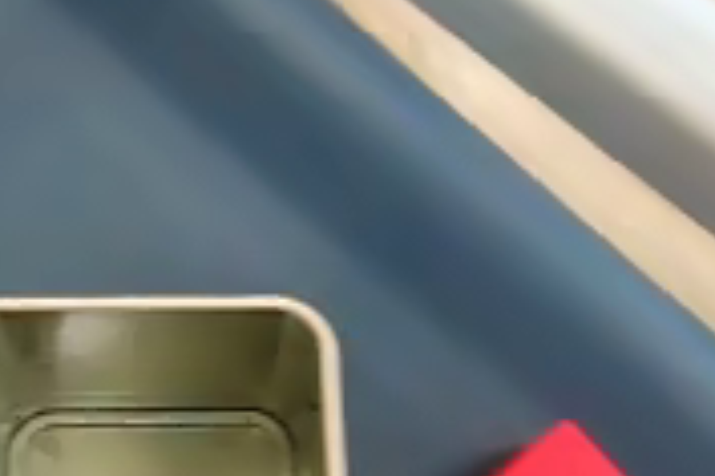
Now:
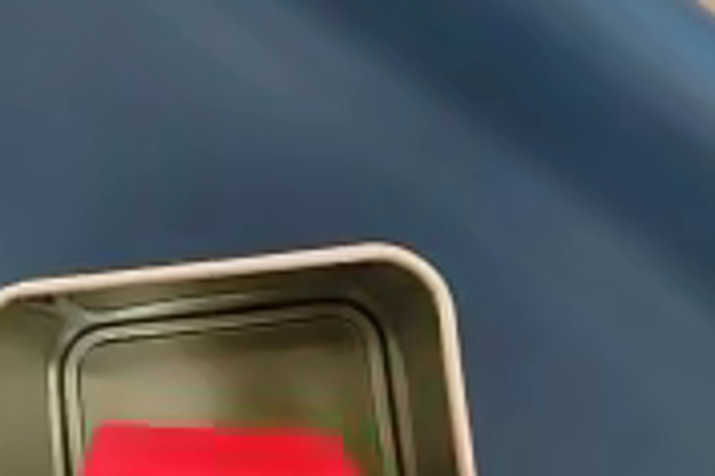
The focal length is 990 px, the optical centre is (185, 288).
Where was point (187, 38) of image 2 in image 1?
[158, 194]
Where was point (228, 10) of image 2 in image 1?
[193, 176]
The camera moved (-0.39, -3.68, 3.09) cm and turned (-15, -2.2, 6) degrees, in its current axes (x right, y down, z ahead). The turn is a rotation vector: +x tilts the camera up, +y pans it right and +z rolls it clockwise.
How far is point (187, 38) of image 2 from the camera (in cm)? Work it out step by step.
In image 1: (158, 194)
Lens distortion: small
Corrected for the turn = (158, 194) rotated by (15, 2.2, -6) degrees = (171, -78)
Parallax in y = -78 − 38 = -116 px
Pixels from centre = -78 − 288 = -366 px
Depth = (focal length × move down − pixels from centre × move ahead) ÷ parallax = (990 × (-3.68) − (-366) × 3.09) ÷ (-116) = (-3643.2 − (-1130.94)) ÷ (-116) = -2512.26 ÷ (-116) = 21.7 cm
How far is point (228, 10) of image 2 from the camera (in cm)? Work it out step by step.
In image 1: (193, 176)
Lens distortion: small
Corrected for the turn = (193, 176) rotated by (15, 2.2, -6) degrees = (206, -103)
Parallax in y = -103 − 10 = -113 px
Pixels from centre = -103 − 288 = -391 px
Depth = (focal length × move down − pixels from centre × move ahead) ÷ parallax = (990 × (-3.68) − (-391) × 3.09) ÷ (-113) = (-3643.2 − (-1208.19)) ÷ (-113) = -2435.01 ÷ (-113) = 21.5 cm
